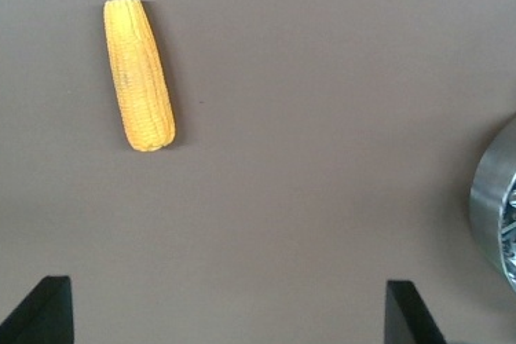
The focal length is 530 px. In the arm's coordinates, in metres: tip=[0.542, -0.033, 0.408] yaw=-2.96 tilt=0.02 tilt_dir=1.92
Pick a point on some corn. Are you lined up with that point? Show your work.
Corn: pixel (138, 76)
Going straight down, the gripper lands at: (253, 102)
Offset right in the image ~ -0.110 m
Offset up in the image ~ 0.034 m
Image right, in the arm's axes = (cos(yaw), sin(yaw)) = (cos(-2.96), sin(-2.96)) = (-0.984, -0.181)
Image up, in the arm's axes = (-sin(yaw), cos(yaw)) = (0.181, -0.984)
Move = offset right * image right + offset up * image up = -0.110 * (-0.984, -0.181) + 0.034 * (0.181, -0.984) = (0.114, -0.014) m
Goal = tip + move = (0.542, -0.033) + (0.114, -0.014) = (0.656, -0.047) m
Length of the move = sqrt(0.114**2 + (-0.014)**2) = 0.115 m
Lined up (within 0.02 m)? 0.115 >= 0.02, so no
